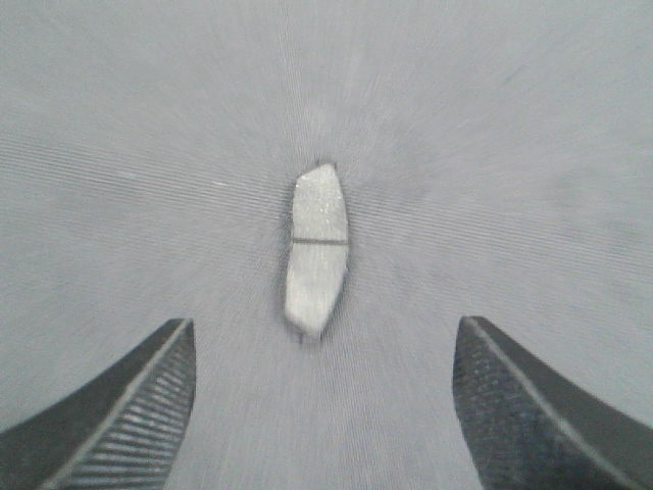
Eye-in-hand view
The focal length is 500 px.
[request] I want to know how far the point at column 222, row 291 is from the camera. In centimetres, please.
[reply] That's 32.0 cm.
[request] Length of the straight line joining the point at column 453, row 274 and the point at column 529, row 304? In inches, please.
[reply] Roughly 2.0 in.
